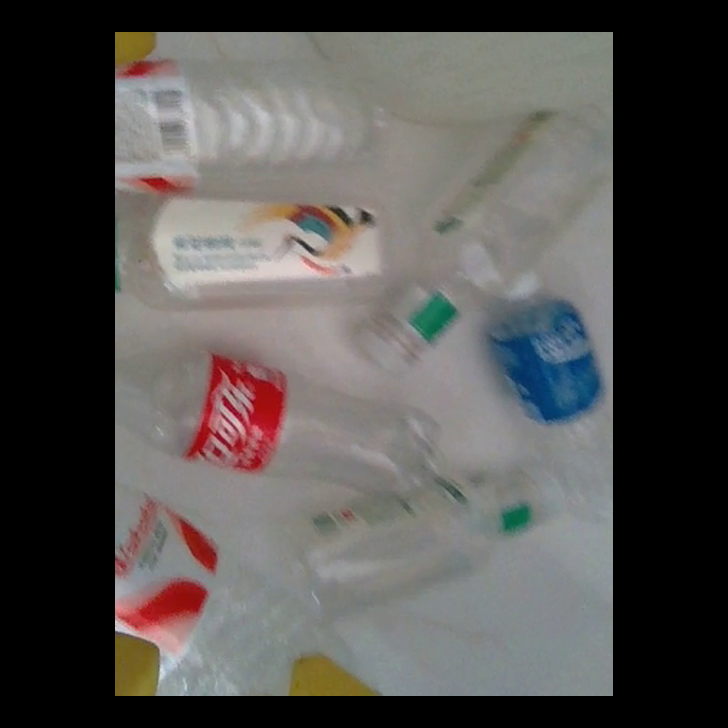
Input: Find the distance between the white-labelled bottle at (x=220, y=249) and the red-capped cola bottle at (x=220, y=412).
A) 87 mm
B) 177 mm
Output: A
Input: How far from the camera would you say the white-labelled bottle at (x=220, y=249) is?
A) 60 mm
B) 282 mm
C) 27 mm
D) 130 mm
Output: B
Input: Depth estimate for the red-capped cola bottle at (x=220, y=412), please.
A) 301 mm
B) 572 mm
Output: A
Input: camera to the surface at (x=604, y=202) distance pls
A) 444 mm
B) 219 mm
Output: A
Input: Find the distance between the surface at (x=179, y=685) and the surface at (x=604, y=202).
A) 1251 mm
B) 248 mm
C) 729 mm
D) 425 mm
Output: D
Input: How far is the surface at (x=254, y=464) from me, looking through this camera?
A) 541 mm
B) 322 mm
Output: B
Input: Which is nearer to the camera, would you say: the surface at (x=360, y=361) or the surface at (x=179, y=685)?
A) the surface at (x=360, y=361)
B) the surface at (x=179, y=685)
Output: B
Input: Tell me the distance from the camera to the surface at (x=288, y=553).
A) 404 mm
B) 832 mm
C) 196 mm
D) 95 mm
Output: A
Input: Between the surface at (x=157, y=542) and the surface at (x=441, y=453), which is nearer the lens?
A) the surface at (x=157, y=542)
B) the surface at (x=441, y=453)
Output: A
